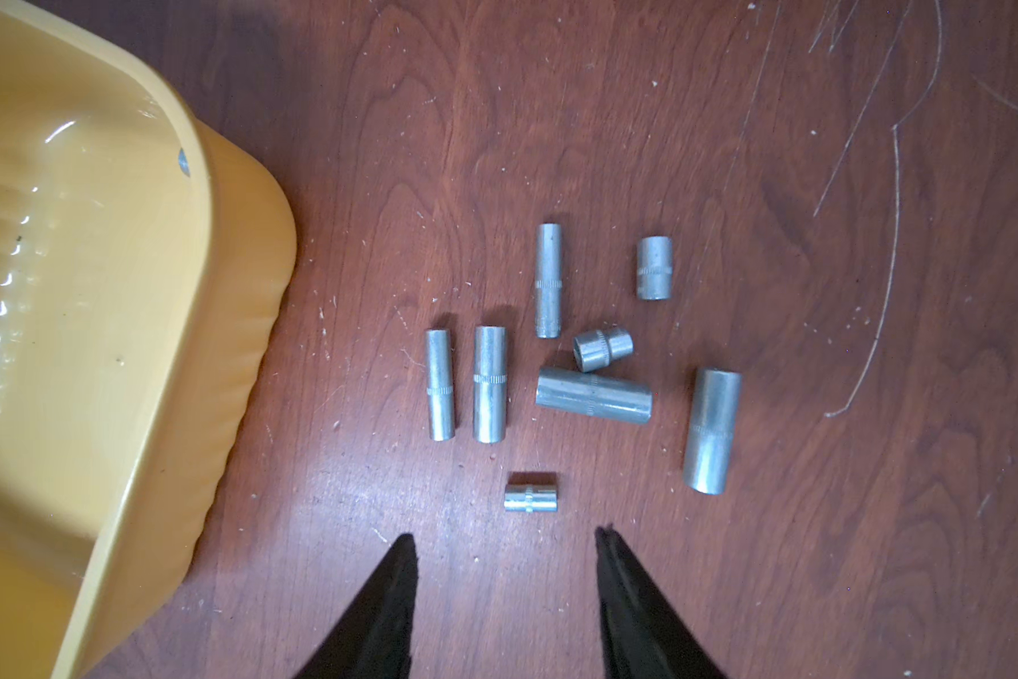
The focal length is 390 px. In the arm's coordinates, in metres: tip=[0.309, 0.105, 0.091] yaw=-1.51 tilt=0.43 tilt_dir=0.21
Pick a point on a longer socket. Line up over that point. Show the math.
Longer socket: pixel (585, 394)
Spot straight below the gripper: (528, 450)
Offset right in the image ~ 0.023 m
Offset up in the image ~ 0.028 m
Image right, in the arm's axes = (cos(yaw), sin(yaw)) = (cos(-1.51), sin(-1.51)) = (0.061, -0.998)
Image up, in the arm's axes = (-sin(yaw), cos(yaw)) = (0.998, 0.061)
Move = offset right * image right + offset up * image up = 0.023 * (0.061, -0.998) + 0.028 * (0.998, 0.061) = (0.029, -0.021) m
New position = tip + move = (0.309, 0.105) + (0.029, -0.021) = (0.338, 0.084) m
Length of the move = sqrt(0.029**2 + (-0.021)**2) = 0.036 m
Lined up already (within 0.02 m)? 0.036 >= 0.02, so no
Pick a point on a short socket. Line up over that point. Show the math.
Short socket: pixel (600, 347)
Spot straight below the gripper: (528, 450)
Offset right in the image ~ 0.029 m
Offset up in the image ~ 0.045 m
Image right, in the arm's axes = (cos(yaw), sin(yaw)) = (cos(-1.51), sin(-1.51)) = (0.061, -0.998)
Image up, in the arm's axes = (-sin(yaw), cos(yaw)) = (0.998, 0.061)
Move = offset right * image right + offset up * image up = 0.029 * (0.061, -0.998) + 0.045 * (0.998, 0.061) = (0.047, -0.026) m
New position = tip + move = (0.309, 0.105) + (0.047, -0.026) = (0.356, 0.079) m
Length of the move = sqrt(0.047**2 + (-0.026)**2) = 0.054 m
Lined up already (within 0.02 m)? 0.054 >= 0.02, so no
